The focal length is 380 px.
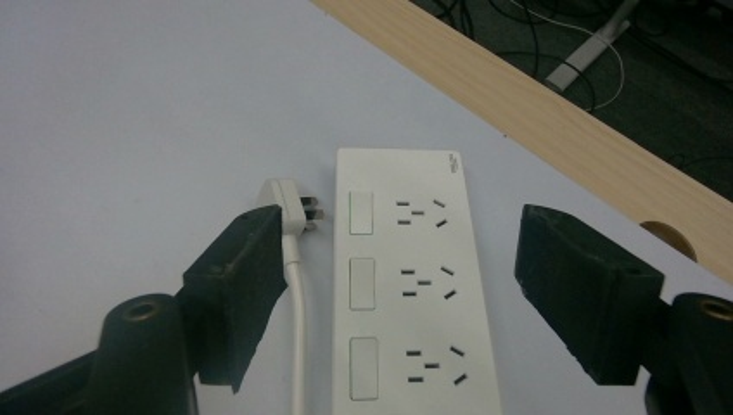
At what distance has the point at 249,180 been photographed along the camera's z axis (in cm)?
26.3

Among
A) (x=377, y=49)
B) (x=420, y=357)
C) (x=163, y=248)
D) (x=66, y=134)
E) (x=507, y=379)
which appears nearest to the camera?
(x=420, y=357)

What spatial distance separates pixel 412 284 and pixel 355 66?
0.650 feet

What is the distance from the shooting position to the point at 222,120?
285 millimetres

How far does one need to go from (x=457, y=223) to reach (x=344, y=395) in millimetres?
116

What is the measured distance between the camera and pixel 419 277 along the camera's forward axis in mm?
215

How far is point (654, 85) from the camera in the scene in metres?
1.24

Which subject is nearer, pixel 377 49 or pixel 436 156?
pixel 436 156

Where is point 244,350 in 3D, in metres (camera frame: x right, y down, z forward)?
(-0.024, 0.028, 0.074)

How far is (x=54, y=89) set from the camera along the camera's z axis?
28.6 cm

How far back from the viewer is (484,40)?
1270 millimetres

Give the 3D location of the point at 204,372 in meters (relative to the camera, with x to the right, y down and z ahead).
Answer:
(-0.030, 0.031, 0.071)

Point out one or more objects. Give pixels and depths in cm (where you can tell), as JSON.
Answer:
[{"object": "strip", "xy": [415, 286], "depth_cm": 21.2}, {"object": "plug", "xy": [287, 208]}]

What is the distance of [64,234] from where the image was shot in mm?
236

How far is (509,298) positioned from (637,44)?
5.028 feet

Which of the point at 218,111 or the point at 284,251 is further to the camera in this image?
the point at 218,111

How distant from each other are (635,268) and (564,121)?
0.31 metres

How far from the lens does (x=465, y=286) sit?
8.43 inches
